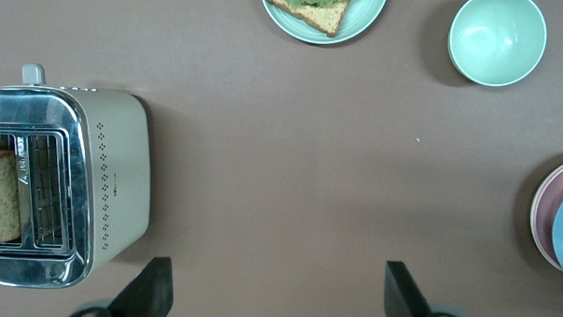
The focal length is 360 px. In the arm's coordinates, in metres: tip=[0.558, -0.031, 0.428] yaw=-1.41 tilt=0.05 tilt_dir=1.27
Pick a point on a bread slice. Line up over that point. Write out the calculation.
Bread slice: at (9, 190)
Where the gripper would land: (308, 164)
Error right in the picture ~ -0.358 m
Error up in the picture ~ -0.007 m
Picture right, in the arm's axes = (cos(yaw), sin(yaw)) = (cos(-1.41), sin(-1.41)) = (0.160, -0.987)
Picture up, in the arm's axes = (-sin(yaw), cos(yaw)) = (0.987, 0.160)
Move = error right * picture right + error up * picture up = -0.358 * (0.160, -0.987) + (-0.007) * (0.987, 0.160) = (-0.064, 0.352) m
Target = tip + move = (0.558, -0.031) + (-0.064, 0.352) = (0.494, 0.321) m
Length of the move = sqrt((-0.064)**2 + 0.352**2) = 0.358 m
Already lined up (within 0.02 m)? 0.358 >= 0.02, so no
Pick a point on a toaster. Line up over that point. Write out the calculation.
Toaster: at (76, 143)
Where the gripper would land: (308, 164)
Error right in the picture ~ -0.271 m
Error up in the picture ~ 0.048 m
Picture right, in the arm's axes = (cos(yaw), sin(yaw)) = (cos(-1.41), sin(-1.41)) = (0.160, -0.987)
Picture up, in the arm's axes = (-sin(yaw), cos(yaw)) = (0.987, 0.160)
Move = error right * picture right + error up * picture up = -0.271 * (0.160, -0.987) + 0.048 * (0.987, 0.160) = (0.004, 0.275) m
Target = tip + move = (0.558, -0.031) + (0.004, 0.275) = (0.562, 0.244) m
Length of the move = sqrt(0.004**2 + 0.275**2) = 0.275 m
Already lined up (within 0.02 m)? 0.275 >= 0.02, so no
